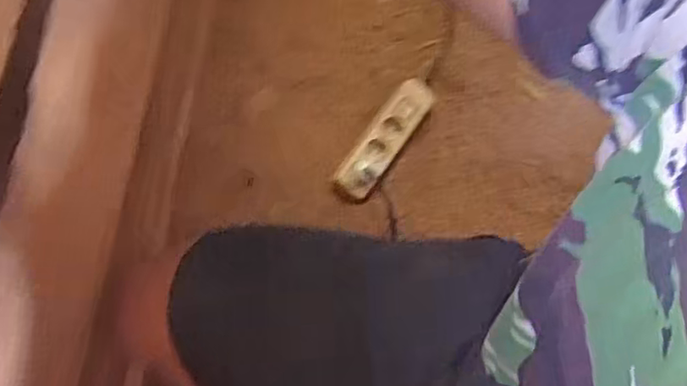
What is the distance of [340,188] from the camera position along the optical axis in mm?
940

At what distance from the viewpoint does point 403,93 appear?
39.31 inches

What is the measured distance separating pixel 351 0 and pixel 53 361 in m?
0.80

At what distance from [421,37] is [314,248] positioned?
59.2 centimetres

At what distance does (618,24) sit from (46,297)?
1.551 feet

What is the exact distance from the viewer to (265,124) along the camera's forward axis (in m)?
0.97

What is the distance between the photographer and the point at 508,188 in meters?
0.95

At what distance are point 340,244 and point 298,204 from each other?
0.35 m

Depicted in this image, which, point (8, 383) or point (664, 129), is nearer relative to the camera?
point (664, 129)

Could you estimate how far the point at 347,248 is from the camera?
0.61 metres

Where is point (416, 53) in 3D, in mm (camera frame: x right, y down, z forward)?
(124, -235, 1072)

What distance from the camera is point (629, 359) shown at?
0.29 metres

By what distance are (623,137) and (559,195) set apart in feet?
2.05

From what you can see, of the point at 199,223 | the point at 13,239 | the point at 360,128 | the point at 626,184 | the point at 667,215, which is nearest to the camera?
the point at 667,215

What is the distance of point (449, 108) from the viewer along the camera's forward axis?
1.00 m

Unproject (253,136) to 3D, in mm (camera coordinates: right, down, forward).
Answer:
(-135, -85, 954)

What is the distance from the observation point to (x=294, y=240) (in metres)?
0.61

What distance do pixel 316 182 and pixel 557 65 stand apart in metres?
0.60

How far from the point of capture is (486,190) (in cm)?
95.8

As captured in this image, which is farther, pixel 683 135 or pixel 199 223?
pixel 199 223

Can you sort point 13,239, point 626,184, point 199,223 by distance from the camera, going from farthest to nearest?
point 199,223 → point 13,239 → point 626,184

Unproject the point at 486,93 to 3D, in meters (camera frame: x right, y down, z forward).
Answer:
(0.225, -0.157, 1.000)

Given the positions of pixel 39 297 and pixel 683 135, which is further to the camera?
pixel 39 297
